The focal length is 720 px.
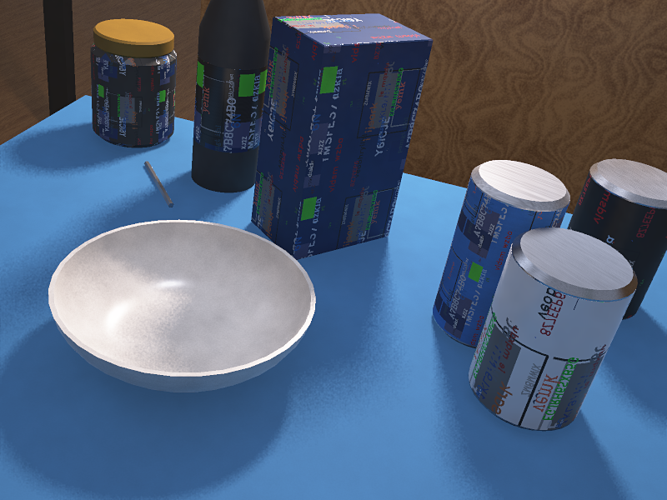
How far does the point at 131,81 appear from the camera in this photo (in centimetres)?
65.1

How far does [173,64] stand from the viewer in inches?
26.58

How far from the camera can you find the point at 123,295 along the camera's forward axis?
48.6 cm

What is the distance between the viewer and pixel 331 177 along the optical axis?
545 mm

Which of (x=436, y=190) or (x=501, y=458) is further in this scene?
(x=436, y=190)

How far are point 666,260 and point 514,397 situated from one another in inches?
12.43

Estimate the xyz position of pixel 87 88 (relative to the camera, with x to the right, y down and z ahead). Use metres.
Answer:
(-0.932, -0.610, 2.708)

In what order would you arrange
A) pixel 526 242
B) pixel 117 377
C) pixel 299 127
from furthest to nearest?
pixel 299 127 → pixel 526 242 → pixel 117 377

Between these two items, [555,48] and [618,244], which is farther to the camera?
[555,48]

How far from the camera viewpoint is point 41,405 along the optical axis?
1.332ft

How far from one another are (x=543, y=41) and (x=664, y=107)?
19.1 cm

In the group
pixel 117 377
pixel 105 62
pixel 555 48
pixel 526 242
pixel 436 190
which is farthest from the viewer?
pixel 555 48

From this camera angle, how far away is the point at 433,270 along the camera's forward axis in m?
0.590

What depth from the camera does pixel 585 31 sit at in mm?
959

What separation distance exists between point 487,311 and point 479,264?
1.41 inches

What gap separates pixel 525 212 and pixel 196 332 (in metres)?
0.226

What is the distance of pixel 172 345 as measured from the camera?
459mm

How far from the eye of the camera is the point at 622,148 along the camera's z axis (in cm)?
102.5

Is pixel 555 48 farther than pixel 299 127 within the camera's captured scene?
Yes

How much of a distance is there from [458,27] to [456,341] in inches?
24.25

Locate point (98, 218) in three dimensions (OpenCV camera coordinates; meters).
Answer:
(-0.189, -0.025, 0.578)

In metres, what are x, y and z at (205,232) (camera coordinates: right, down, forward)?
(-0.093, -0.013, 0.518)

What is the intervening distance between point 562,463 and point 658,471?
62mm
